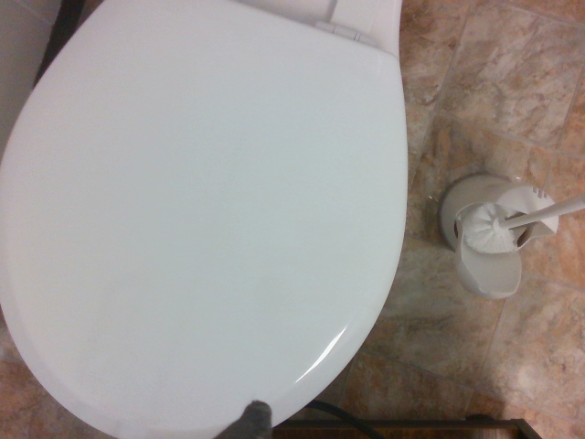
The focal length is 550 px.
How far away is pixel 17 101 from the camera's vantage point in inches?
32.39

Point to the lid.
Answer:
(201, 211)
